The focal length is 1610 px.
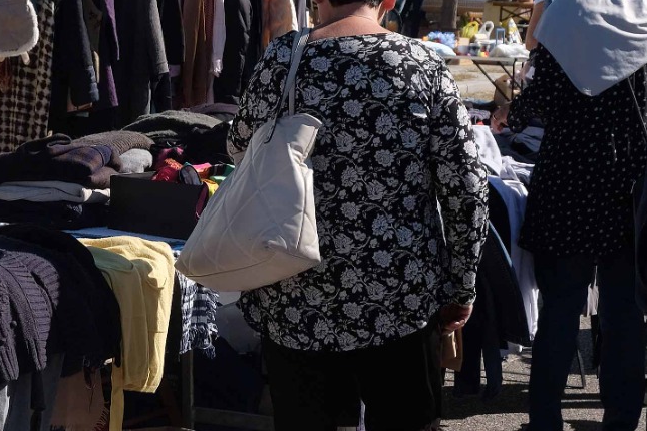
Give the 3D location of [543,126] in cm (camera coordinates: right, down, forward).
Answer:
(88, -35, 660)

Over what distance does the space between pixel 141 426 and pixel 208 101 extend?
11.2ft

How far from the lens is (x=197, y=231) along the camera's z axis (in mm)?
3973

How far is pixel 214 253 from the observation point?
12.8ft

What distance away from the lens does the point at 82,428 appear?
14.8 feet

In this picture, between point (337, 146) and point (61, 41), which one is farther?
point (61, 41)

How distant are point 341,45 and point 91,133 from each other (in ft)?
12.8

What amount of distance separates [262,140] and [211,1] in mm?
4537

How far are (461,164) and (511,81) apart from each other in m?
4.97

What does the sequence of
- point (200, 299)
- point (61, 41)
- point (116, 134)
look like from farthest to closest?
point (61, 41) > point (116, 134) > point (200, 299)

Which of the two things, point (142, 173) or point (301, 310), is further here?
point (142, 173)

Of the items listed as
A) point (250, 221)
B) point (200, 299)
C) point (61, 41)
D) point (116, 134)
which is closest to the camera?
point (250, 221)

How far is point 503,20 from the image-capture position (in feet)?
54.2

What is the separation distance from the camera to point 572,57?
5.70 metres

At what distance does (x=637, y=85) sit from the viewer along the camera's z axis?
5.78m

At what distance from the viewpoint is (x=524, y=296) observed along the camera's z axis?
5976 mm

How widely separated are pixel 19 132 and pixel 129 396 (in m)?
2.48

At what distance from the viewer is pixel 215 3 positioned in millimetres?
8300

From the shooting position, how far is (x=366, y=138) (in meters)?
3.93

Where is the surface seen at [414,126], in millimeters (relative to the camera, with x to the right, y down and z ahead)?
(218, -213, 3935)

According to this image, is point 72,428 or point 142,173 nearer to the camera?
point 72,428

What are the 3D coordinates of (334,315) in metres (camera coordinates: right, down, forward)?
(0.03, 0.24, 3.96)

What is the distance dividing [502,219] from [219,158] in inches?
44.0
